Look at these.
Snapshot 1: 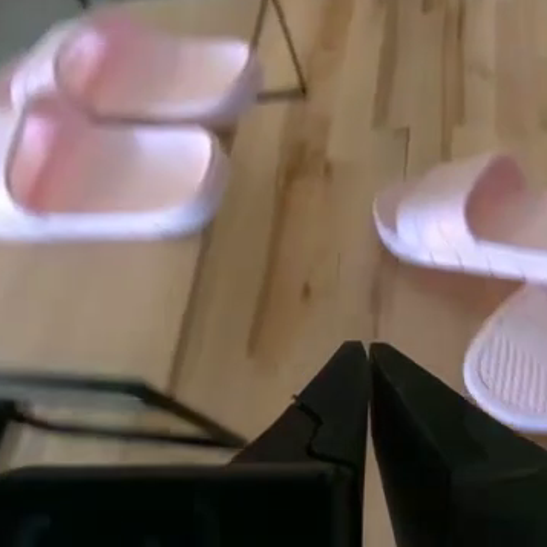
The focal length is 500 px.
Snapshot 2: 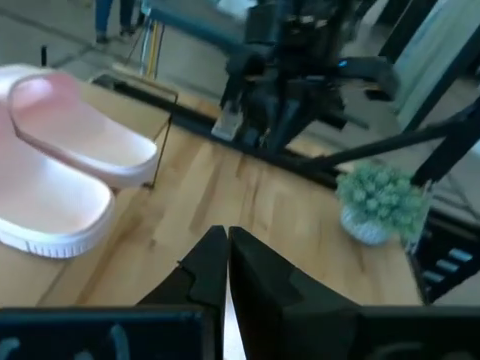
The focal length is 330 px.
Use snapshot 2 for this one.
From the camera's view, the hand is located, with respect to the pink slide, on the right.
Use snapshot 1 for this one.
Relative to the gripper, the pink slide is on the right.
